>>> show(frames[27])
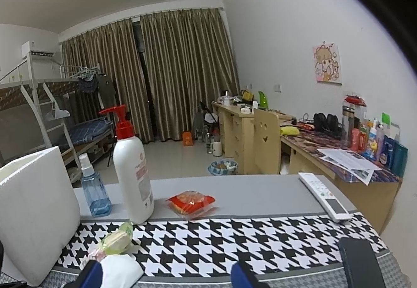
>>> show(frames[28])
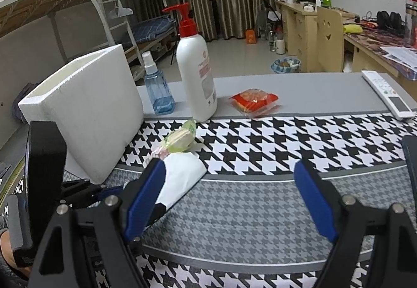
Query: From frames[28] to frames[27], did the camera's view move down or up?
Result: up
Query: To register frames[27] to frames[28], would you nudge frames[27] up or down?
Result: up
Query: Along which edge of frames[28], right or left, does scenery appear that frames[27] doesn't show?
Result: left
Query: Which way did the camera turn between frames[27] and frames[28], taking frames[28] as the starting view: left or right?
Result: right
